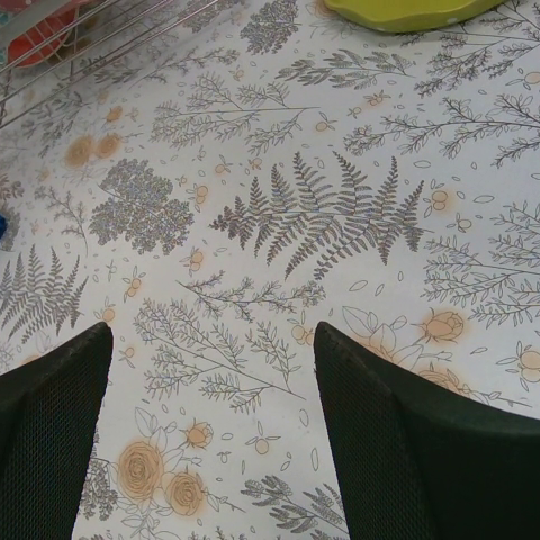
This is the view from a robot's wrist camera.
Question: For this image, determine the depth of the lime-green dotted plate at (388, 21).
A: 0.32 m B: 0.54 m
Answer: A

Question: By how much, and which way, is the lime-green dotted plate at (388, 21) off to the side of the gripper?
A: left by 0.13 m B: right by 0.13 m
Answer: B

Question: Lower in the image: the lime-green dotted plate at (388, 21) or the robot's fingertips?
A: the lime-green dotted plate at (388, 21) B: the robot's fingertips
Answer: B

